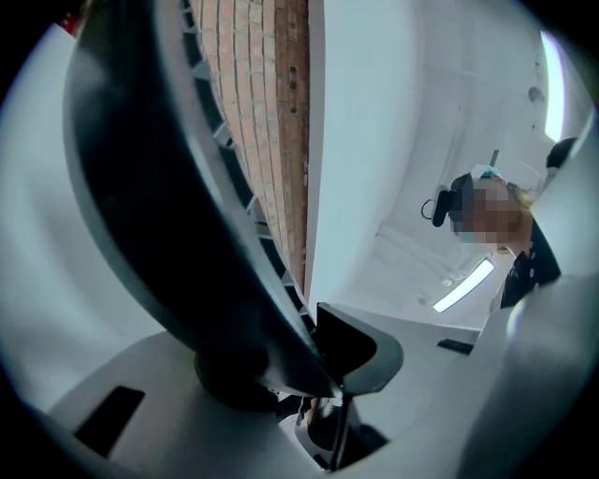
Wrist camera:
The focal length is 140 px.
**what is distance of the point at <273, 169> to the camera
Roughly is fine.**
25 in

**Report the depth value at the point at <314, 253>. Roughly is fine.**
41 in

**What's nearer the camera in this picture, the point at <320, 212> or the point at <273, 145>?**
the point at <273, 145>

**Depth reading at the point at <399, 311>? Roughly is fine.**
95 in

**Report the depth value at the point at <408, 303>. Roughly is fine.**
85 in

